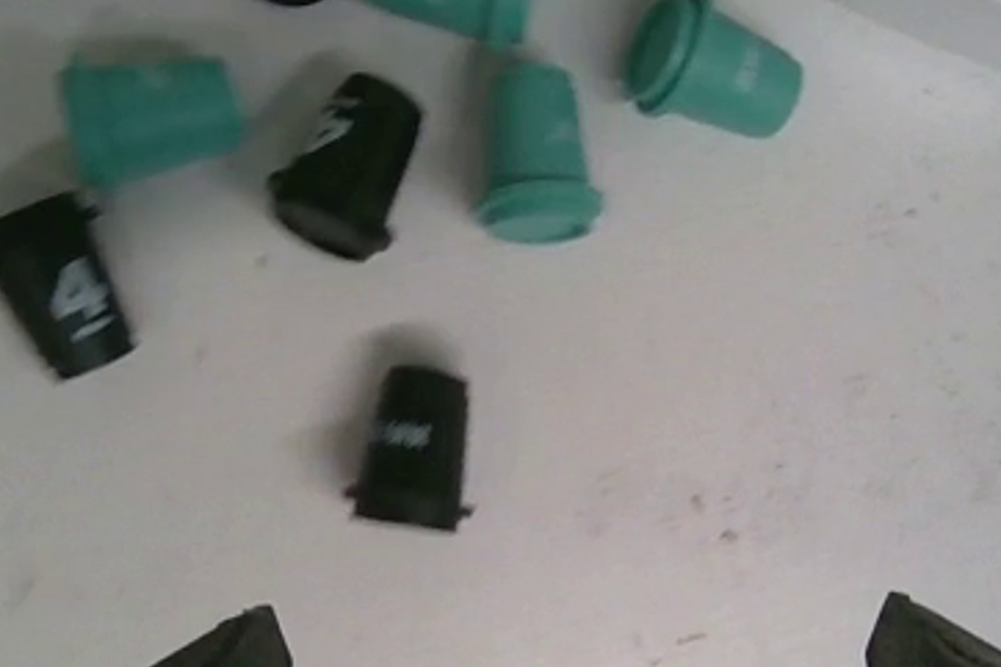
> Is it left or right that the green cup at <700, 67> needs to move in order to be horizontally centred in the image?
Left
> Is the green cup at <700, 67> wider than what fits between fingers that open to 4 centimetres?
No
